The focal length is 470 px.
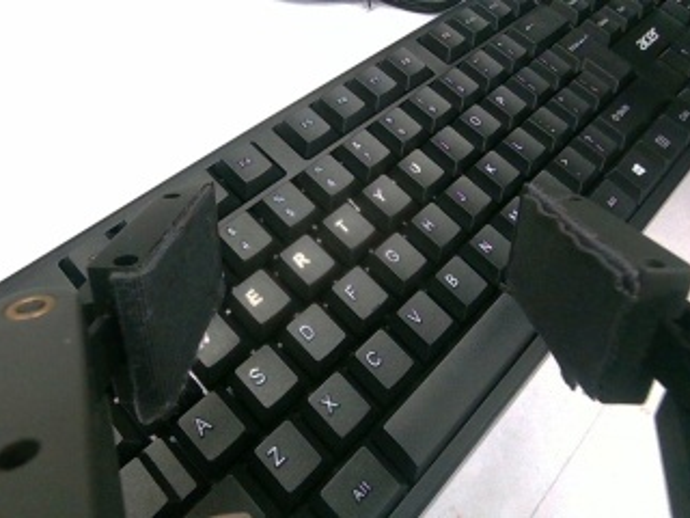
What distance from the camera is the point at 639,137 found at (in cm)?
20.5

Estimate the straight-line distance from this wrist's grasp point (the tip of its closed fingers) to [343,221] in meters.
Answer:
0.048

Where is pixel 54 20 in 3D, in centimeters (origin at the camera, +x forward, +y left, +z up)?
(21.0, 13.3, 10.9)

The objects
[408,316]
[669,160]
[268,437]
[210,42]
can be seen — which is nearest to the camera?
[268,437]

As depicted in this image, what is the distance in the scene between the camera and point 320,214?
0.160 metres

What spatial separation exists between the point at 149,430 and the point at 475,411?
0.091 meters

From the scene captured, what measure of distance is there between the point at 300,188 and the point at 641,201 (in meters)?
0.134

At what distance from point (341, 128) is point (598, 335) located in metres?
0.123

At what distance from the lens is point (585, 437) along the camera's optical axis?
0.505 ft

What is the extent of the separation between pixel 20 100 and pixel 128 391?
16.5 centimetres

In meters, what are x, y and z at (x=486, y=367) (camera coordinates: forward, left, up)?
(0.142, -0.043, -0.033)

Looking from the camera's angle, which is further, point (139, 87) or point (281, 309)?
point (139, 87)

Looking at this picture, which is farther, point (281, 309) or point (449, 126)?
point (449, 126)

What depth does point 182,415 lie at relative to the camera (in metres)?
0.124

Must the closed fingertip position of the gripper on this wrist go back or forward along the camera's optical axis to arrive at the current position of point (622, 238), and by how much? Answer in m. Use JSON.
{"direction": "back", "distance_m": 0.024}

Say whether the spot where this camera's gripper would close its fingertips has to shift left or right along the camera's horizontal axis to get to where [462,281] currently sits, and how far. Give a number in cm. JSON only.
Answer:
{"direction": "right", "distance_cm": 3.6}

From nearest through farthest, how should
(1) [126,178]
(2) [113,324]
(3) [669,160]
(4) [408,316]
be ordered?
1. (2) [113,324]
2. (4) [408,316]
3. (1) [126,178]
4. (3) [669,160]

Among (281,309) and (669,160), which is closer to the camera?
(281,309)

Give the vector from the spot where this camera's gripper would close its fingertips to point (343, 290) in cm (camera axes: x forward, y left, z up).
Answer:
(3.6, 0.3, -1.4)

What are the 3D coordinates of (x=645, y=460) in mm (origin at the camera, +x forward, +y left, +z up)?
(153, -98, -66)

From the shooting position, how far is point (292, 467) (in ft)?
0.393

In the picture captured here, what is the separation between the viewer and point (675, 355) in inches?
2.82

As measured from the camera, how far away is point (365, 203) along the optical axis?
0.162m

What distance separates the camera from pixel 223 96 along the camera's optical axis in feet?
0.663

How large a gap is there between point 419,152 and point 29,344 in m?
0.141

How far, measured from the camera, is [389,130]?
0.579 ft

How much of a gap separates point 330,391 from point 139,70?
164mm
